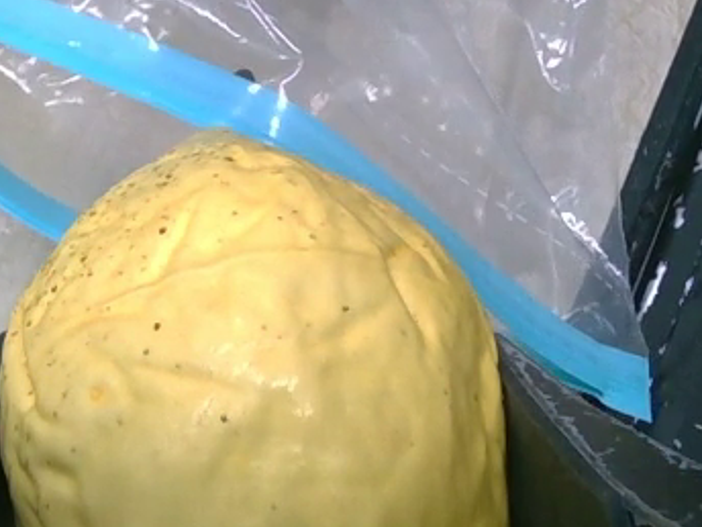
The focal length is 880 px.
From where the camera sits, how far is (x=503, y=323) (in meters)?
0.22

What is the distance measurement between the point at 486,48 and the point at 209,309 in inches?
7.55

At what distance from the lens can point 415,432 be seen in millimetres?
96

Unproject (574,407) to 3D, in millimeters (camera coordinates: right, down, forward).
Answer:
(27, 17, 108)

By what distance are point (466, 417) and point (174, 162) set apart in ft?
0.16

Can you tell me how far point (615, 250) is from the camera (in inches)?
9.86

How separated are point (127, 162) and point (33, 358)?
15.8 centimetres

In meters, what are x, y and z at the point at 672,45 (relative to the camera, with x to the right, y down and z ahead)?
(0.097, -0.066, 0.268)

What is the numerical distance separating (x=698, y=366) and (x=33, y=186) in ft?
0.62

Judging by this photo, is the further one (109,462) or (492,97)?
(492,97)

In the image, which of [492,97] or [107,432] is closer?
[107,432]

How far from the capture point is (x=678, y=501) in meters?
0.08

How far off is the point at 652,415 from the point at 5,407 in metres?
0.18

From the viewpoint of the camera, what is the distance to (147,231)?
102 millimetres

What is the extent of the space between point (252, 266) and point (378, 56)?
0.580 feet

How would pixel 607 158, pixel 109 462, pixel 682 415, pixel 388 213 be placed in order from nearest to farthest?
1. pixel 109 462
2. pixel 388 213
3. pixel 682 415
4. pixel 607 158

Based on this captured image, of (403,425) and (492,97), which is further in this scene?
(492,97)

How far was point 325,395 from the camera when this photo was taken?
92 millimetres

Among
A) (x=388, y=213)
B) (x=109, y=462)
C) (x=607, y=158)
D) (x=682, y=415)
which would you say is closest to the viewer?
(x=109, y=462)

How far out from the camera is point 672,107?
10.31 inches

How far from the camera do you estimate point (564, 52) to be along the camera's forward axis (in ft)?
0.87

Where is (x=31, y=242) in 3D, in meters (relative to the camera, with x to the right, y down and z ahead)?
(-0.090, -0.006, 0.242)

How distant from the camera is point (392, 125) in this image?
256 mm
